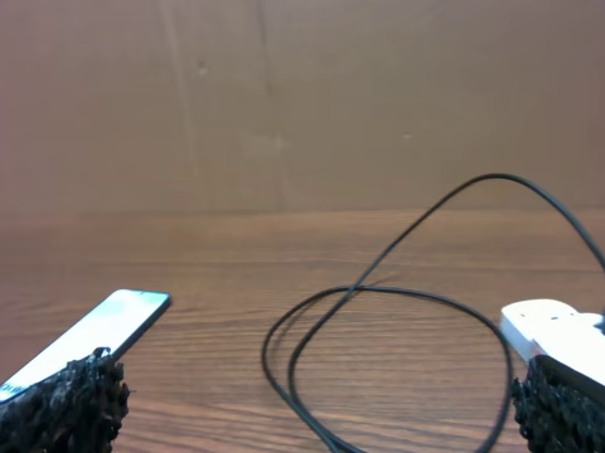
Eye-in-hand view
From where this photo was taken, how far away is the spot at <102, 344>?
About 39.6 cm.
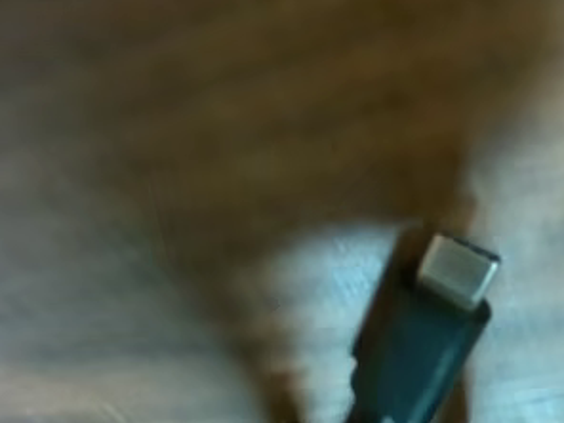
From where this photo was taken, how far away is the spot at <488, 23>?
About 6.0 cm.
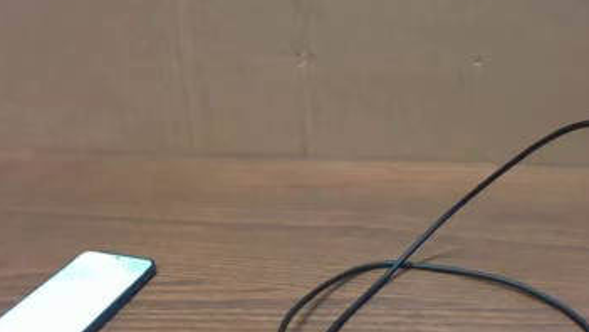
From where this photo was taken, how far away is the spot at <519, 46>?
About 55.4 cm.
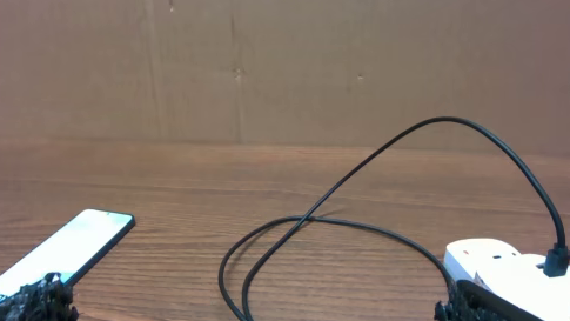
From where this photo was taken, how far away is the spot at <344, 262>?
About 38.2 cm.
